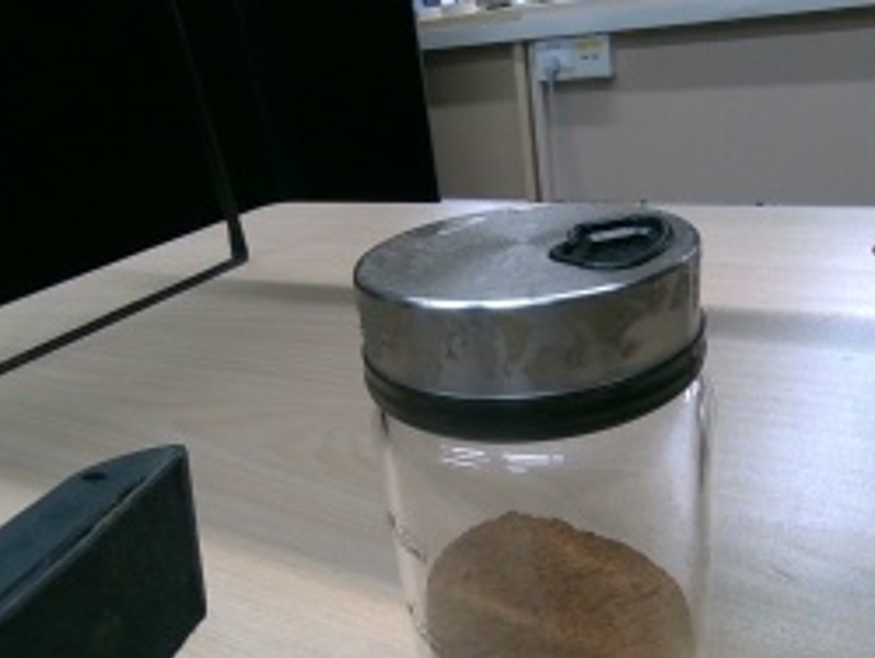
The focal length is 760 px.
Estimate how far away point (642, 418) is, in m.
0.111
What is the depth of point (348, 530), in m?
0.243
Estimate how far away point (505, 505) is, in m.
0.114
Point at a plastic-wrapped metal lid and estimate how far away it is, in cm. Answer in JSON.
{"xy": [530, 309], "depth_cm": 10.0}
